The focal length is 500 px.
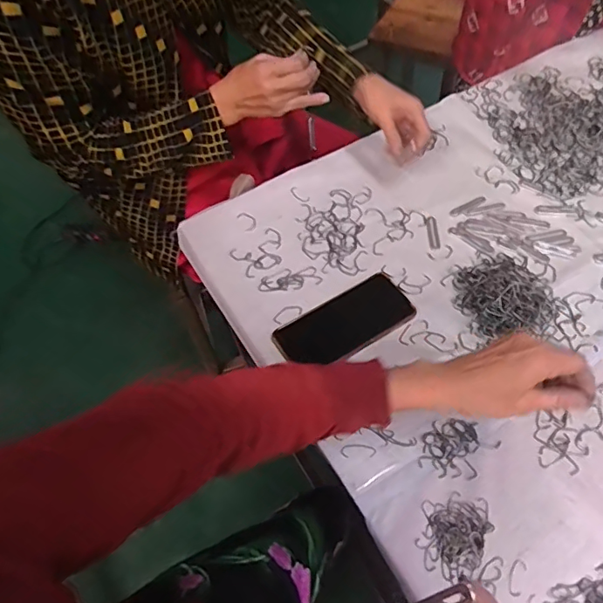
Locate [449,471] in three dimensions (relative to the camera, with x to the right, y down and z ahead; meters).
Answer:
(0.158, 0.182, 0.519)

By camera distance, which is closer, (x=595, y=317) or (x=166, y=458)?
(x=166, y=458)

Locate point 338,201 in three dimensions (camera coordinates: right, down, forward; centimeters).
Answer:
(5.5, -14.5, 74.1)

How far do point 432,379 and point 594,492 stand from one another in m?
0.254

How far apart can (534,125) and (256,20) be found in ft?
1.531

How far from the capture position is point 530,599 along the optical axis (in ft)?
1.477

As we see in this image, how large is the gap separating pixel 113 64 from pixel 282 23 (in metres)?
0.285

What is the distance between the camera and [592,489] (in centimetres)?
49.5

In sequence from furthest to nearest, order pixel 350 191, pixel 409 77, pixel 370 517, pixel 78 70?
pixel 409 77 > pixel 350 191 > pixel 78 70 > pixel 370 517

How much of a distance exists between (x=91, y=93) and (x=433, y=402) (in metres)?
0.542

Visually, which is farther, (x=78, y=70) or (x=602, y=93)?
(x=602, y=93)

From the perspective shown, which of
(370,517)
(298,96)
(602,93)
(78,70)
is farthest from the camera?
(602,93)

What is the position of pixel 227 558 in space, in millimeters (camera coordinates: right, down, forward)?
(-88, 312, 608)

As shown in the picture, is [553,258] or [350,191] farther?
[350,191]

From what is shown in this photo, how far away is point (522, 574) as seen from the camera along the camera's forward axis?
463 mm

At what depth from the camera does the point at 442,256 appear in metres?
0.677

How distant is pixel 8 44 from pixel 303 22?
406 mm

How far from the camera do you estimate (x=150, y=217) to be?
2.721ft

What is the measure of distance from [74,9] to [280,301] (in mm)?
380

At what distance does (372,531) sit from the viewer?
0.500 m

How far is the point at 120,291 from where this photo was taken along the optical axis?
204.7 cm

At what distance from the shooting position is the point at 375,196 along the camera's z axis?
73.7 centimetres

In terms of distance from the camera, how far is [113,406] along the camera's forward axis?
0.376 meters
